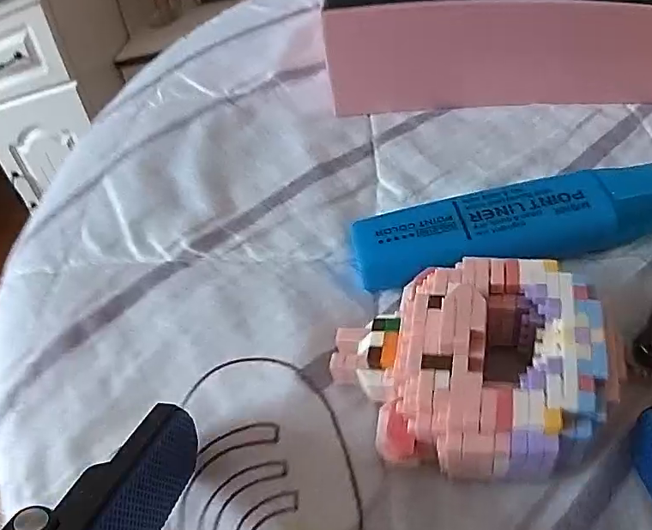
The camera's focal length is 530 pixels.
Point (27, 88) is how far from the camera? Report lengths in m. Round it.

0.86 metres.

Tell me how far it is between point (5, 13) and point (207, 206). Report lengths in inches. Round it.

35 inches.

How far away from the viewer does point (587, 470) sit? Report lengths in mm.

99 millimetres.

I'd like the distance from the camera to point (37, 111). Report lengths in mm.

905 millimetres.

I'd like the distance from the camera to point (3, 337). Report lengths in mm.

155 millimetres.

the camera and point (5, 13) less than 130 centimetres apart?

Yes.

